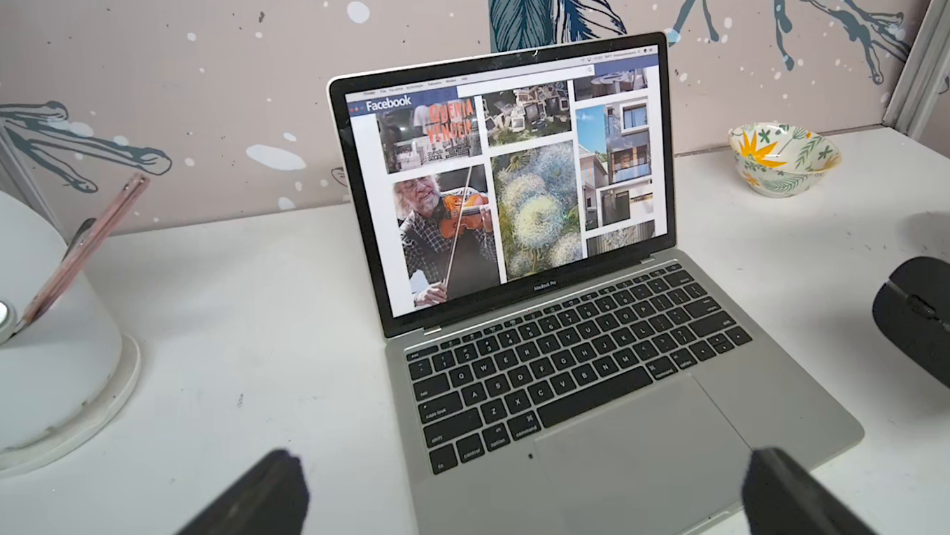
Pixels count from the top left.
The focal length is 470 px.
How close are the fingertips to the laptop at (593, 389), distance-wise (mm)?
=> 290 mm.
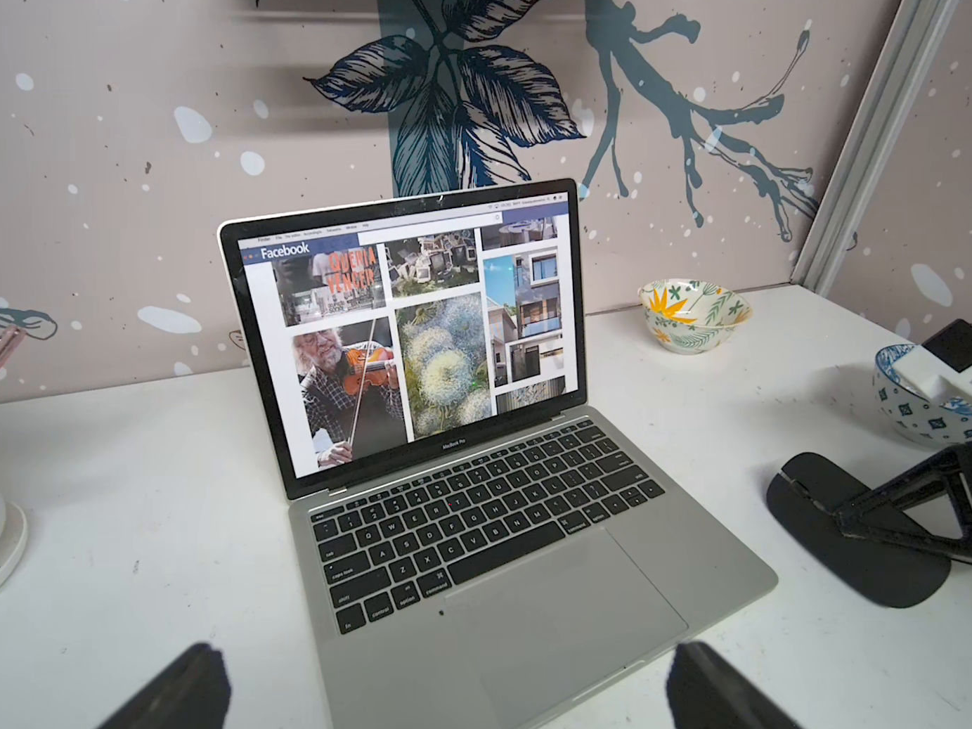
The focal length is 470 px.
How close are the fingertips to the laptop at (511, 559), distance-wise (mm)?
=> 266 mm.
